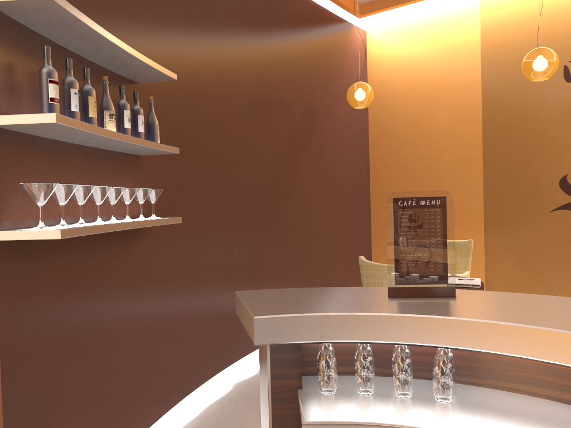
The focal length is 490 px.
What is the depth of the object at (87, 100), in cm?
227.9
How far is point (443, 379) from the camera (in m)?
1.58
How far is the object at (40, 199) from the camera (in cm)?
190.1
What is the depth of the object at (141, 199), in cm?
281.4
